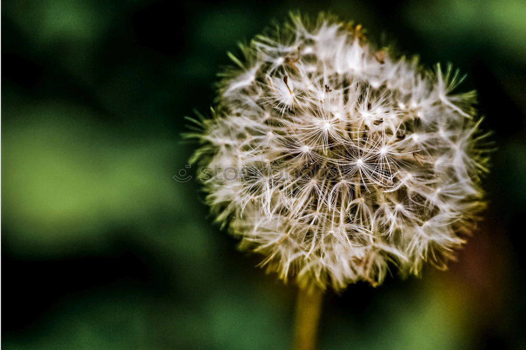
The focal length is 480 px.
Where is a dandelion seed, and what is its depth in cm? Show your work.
Position in the image: (342, 156)
Endpoints: (218, 100), (475, 217)
Size in pixels = √((475 − 218)² + (217 − 100)²) = 282 px
Physical size ≈ 4.3 cm
Distance = focal length × physical size ÷ size in pixels = 480 × 4.3 ÷ 282 = 7.3 cm
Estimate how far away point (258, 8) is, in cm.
10.1
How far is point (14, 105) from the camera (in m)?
0.10
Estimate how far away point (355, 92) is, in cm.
7.1
